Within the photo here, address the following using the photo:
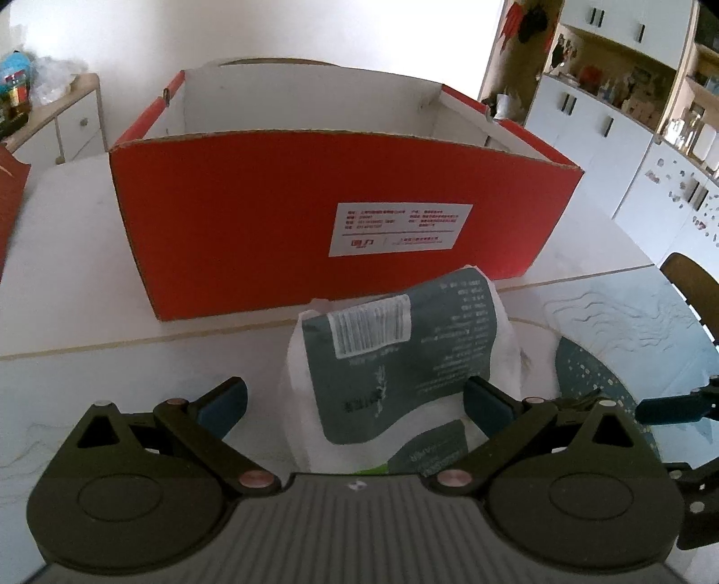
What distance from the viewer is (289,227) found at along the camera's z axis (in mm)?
155

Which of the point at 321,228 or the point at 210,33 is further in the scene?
the point at 210,33

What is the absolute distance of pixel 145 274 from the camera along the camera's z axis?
0.146 meters

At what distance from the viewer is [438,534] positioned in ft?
0.138

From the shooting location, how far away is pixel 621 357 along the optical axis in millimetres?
220

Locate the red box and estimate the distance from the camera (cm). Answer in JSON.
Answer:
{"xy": [234, 224], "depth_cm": 14.4}

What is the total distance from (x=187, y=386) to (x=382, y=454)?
0.340 ft

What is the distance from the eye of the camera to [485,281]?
5.88 inches

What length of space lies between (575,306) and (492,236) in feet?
0.405

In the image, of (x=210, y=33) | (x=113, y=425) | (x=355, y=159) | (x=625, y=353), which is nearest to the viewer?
(x=113, y=425)

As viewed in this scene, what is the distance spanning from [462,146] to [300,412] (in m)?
0.138

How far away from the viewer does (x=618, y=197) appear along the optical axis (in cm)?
150.9

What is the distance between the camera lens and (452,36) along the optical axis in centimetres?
85.6

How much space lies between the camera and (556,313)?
0.242 m

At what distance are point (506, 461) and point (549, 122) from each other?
8.488 ft

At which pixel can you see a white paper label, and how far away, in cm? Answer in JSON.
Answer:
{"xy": [399, 229], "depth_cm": 17.8}

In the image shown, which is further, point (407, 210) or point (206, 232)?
point (407, 210)

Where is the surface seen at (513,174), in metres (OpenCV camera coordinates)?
(0.090, -0.071, 0.167)

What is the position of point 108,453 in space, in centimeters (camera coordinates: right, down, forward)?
(-5.6, 3.5, 5.5)
